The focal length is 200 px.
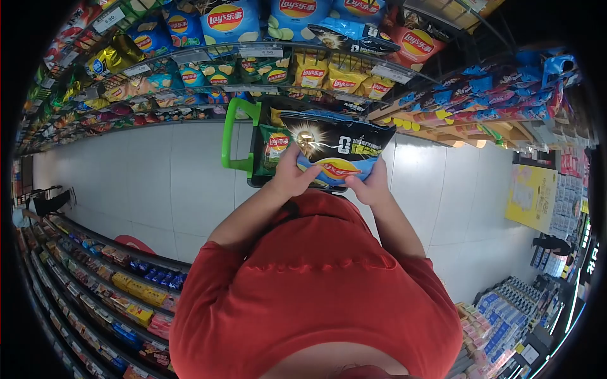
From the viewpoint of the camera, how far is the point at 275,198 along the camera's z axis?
1.243ft

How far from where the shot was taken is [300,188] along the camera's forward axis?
0.36m

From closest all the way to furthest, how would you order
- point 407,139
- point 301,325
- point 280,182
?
point 301,325
point 280,182
point 407,139

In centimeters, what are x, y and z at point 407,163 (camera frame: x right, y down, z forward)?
(79.9, -23.6, 140.9)

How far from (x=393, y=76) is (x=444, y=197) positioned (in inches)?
62.78

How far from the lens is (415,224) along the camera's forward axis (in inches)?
59.89

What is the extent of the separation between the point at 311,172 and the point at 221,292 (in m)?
0.23

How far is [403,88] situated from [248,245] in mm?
686

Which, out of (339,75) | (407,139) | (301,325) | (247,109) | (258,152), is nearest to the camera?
(301,325)

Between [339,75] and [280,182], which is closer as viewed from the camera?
[280,182]

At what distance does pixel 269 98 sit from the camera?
0.75 metres

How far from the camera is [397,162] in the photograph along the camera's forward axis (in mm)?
1413

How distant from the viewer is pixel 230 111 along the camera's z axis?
0.49m

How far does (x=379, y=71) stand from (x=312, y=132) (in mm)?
289

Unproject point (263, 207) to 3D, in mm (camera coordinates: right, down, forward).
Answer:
(-88, 29, 375)

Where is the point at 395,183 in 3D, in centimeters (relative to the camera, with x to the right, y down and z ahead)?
(69.9, -7.7, 144.4)

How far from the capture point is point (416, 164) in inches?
55.64

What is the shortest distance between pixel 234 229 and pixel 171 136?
1.40 m

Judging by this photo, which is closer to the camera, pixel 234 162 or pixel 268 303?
pixel 268 303

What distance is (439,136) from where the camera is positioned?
49.29 inches

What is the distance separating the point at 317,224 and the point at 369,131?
18.0 centimetres

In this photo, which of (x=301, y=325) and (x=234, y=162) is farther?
(x=234, y=162)

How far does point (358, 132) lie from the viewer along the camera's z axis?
0.25 metres
